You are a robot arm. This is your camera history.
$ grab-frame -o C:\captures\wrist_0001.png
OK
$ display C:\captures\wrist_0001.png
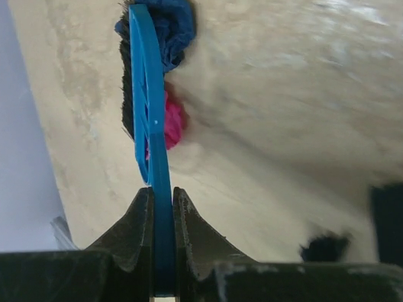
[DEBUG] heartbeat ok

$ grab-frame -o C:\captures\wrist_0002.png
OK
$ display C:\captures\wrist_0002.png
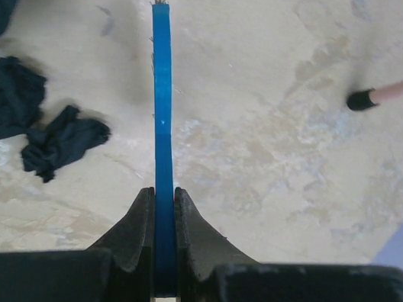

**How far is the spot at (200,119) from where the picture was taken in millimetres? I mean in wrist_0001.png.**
183 mm

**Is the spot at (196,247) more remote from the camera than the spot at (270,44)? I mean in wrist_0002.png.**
no

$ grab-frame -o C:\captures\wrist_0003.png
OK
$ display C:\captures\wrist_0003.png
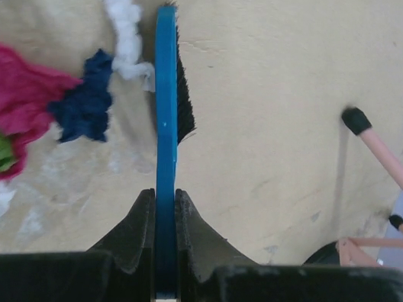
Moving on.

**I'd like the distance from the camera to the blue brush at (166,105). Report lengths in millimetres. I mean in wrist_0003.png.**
129 mm

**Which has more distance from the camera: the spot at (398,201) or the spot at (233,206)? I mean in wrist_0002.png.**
the spot at (398,201)

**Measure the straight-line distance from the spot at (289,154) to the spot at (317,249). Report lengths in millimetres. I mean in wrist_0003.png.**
217 mm

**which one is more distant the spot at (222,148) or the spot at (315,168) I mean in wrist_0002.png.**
the spot at (315,168)

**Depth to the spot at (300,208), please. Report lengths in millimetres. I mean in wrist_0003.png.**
405 mm

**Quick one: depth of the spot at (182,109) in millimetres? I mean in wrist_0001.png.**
191 mm

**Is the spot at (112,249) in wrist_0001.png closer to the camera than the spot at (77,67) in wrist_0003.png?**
yes

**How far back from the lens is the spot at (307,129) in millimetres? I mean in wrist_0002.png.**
344 mm

